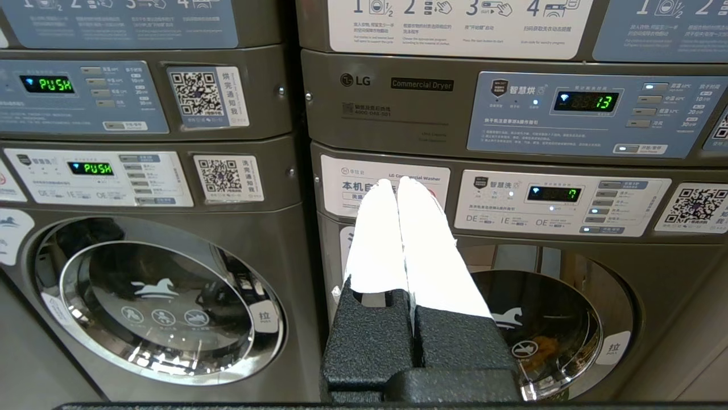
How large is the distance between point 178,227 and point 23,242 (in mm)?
330

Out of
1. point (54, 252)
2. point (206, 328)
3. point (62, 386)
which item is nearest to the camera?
point (54, 252)

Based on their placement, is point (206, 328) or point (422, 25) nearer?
point (422, 25)

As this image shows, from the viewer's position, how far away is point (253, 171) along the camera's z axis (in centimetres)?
59.7

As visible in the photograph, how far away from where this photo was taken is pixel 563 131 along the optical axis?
47.3 cm

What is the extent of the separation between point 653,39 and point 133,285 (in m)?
0.96

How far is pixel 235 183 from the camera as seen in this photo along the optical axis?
0.61m

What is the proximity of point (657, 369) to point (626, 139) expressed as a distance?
2.029ft

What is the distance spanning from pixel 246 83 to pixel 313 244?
0.34m

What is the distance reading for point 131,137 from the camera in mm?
557

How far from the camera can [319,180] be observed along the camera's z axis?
1.948 feet

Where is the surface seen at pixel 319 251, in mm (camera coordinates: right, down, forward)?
(-94, 93, 756)

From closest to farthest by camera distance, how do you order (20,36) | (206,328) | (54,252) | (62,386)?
(20,36) < (54,252) < (206,328) < (62,386)

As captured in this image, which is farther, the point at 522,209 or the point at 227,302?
the point at 227,302

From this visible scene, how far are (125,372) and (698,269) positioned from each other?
1257 mm

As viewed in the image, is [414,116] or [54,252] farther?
[54,252]

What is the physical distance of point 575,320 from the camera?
28.57 inches

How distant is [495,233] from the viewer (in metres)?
0.58

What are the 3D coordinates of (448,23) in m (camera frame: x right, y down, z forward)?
(0.093, -0.205, 0.417)

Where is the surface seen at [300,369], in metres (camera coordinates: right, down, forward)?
(-0.167, 0.419, 0.947)

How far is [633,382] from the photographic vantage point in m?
0.84

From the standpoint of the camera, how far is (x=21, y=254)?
2.396 ft

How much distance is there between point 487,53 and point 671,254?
470mm
